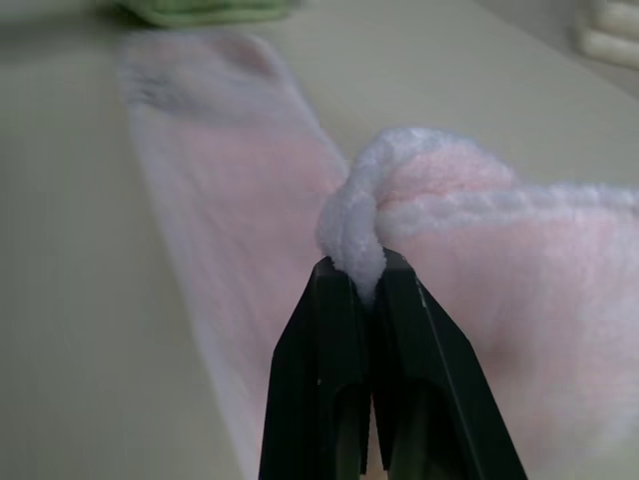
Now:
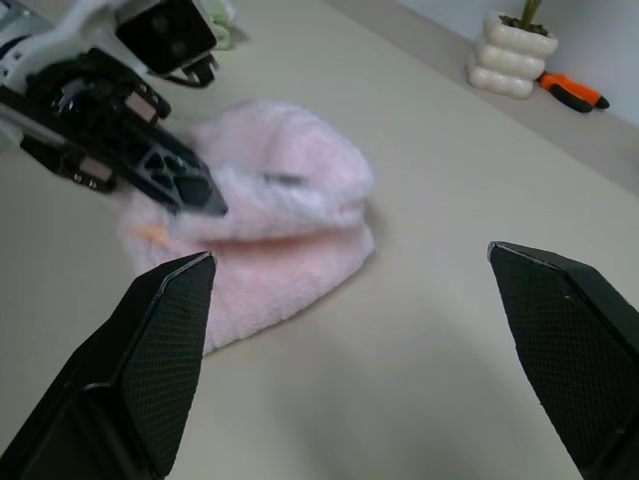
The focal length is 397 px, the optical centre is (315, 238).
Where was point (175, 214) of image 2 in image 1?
moved
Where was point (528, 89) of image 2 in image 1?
out of view
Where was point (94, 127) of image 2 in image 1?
moved
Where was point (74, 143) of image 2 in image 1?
moved
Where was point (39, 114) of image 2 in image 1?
moved
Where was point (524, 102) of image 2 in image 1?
out of view
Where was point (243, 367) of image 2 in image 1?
out of view
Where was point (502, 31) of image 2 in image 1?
out of view
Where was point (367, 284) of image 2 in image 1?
hidden
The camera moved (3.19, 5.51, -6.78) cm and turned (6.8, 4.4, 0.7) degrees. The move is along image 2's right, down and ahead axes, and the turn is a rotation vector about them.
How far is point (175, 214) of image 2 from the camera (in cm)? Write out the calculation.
In image 1: it moved, so can't triangulate
Estimated depth ≈ 17.1 cm
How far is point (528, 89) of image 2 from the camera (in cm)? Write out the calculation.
In image 1: out of view, so can't triangulate
Estimated depth ≈ 53.3 cm
